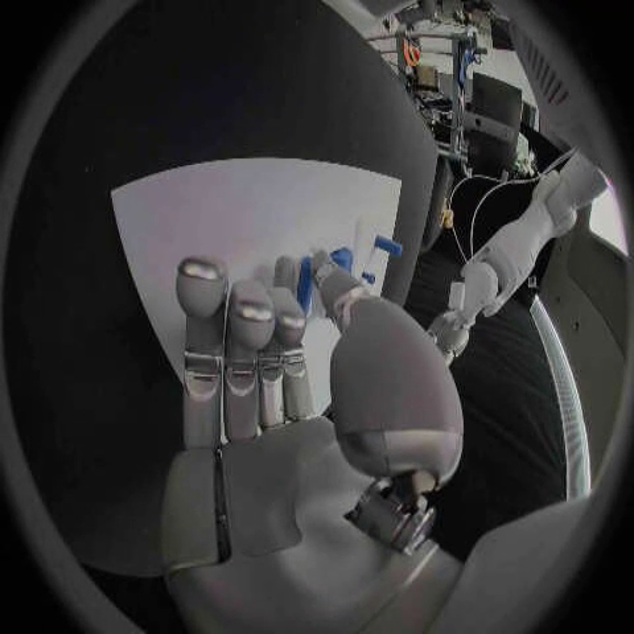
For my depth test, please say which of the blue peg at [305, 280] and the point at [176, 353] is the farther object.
the blue peg at [305, 280]
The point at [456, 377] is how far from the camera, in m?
approximately 0.951 m
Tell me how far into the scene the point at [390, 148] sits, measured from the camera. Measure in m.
approximately 0.206 m
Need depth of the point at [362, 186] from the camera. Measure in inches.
approximately 7.2 in
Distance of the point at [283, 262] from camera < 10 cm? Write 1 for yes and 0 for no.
0
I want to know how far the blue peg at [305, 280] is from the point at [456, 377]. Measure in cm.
approximately 133.4 cm
